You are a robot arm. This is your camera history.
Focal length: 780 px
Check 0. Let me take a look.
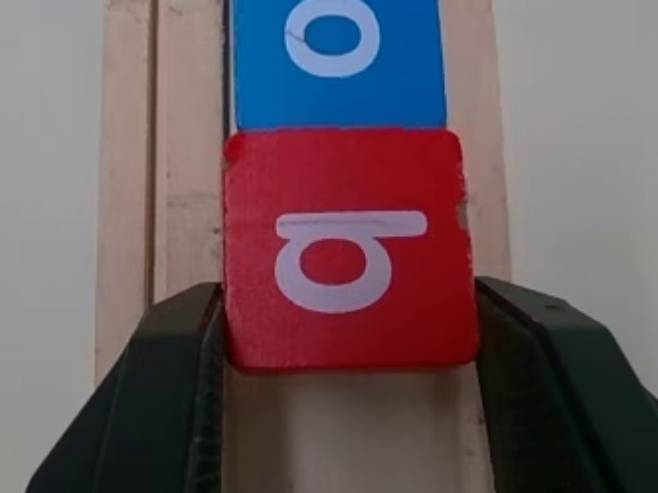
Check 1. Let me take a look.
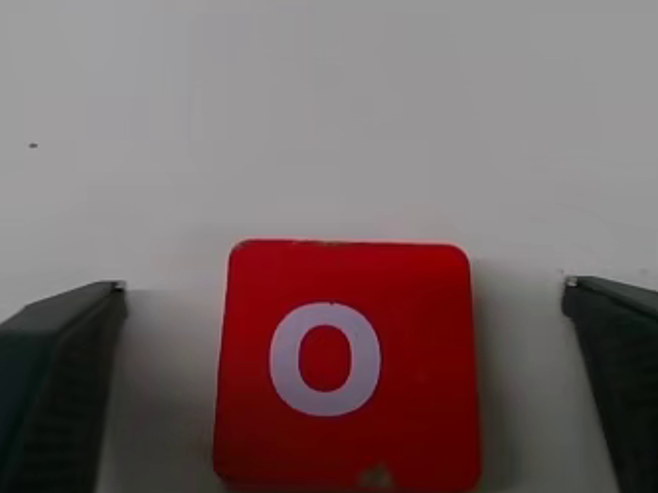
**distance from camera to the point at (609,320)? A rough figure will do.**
0.09 metres

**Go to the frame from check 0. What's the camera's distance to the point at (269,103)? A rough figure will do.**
0.10 metres

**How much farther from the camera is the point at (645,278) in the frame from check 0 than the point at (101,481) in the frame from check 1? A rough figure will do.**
0.02 metres

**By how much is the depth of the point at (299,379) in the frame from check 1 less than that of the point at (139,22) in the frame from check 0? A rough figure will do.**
0.02 metres

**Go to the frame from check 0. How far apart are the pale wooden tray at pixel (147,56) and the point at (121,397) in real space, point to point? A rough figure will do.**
0.06 metres

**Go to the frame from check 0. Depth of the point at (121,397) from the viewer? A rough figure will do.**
0.07 metres

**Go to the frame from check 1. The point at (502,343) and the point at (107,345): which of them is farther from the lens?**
The point at (502,343)

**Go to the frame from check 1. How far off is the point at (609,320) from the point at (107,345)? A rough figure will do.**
0.06 metres

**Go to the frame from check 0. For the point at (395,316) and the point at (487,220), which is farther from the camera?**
The point at (487,220)

